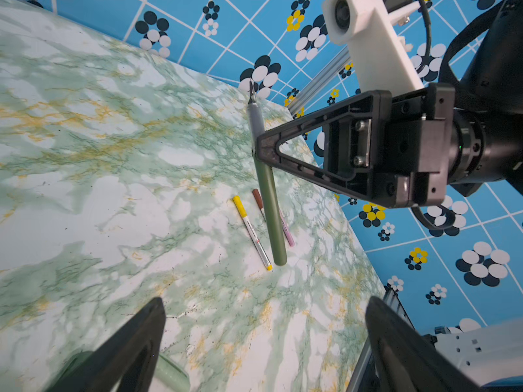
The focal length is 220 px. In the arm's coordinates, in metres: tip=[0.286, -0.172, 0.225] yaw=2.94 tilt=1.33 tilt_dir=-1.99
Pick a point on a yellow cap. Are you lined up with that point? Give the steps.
Yellow cap: at (236, 199)
Where the gripper would land if lowered straight down: (112, 368)
Offset right in the image: about 0.106 m
Offset up in the image: about 0.240 m
Image right, in the arm's axes = (cos(yaw), sin(yaw)) = (cos(2.94), sin(2.94)) = (-0.980, 0.200)
Image up, in the arm's axes = (-sin(yaw), cos(yaw)) = (-0.200, -0.980)
Move = offset right * image right + offset up * image up = 0.106 * (-0.980, 0.200) + 0.240 * (-0.200, -0.980) = (-0.152, -0.214) m
Goal = tip + move = (0.286, -0.172) + (-0.152, -0.214) = (0.134, -0.386) m
Length of the move = sqrt((-0.152)^2 + (-0.214)^2) = 0.262 m
Lined up (within 0.02 m)? 0.262 >= 0.02, so no
